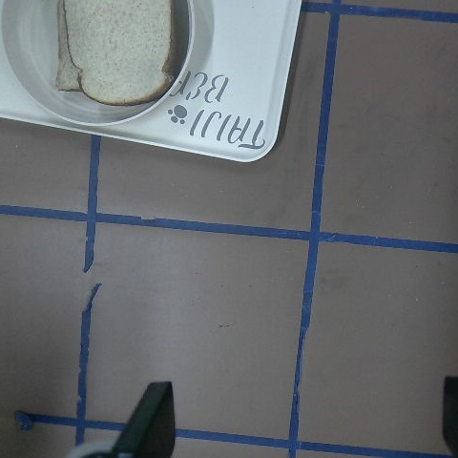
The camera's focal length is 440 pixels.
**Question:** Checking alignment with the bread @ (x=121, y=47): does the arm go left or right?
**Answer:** left

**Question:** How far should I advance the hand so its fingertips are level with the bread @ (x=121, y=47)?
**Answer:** 0.313 m

